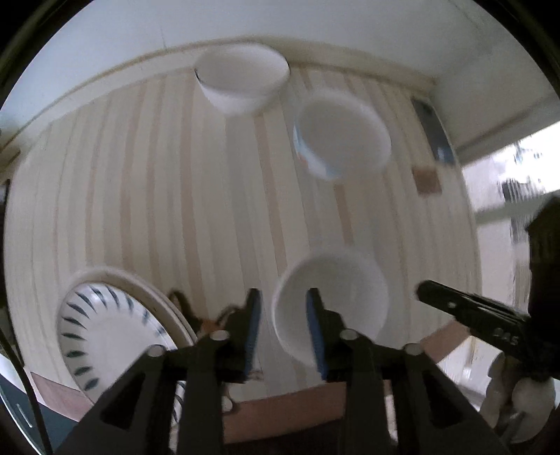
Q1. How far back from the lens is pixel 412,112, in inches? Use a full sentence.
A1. Pixel 412,112 lies at roughly 12.3in from the camera.

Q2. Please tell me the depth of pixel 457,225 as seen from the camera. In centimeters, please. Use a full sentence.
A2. Seen from the camera, pixel 457,225 lies at a depth of 30.0cm.

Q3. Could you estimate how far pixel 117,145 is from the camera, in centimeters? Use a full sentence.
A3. Pixel 117,145 is at a depth of 20.6cm.

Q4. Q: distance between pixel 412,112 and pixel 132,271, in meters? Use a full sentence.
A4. Pixel 132,271 lies at a distance from pixel 412,112 of about 0.526m.

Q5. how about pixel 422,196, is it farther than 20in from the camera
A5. nope

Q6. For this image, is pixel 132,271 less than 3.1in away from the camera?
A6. nope

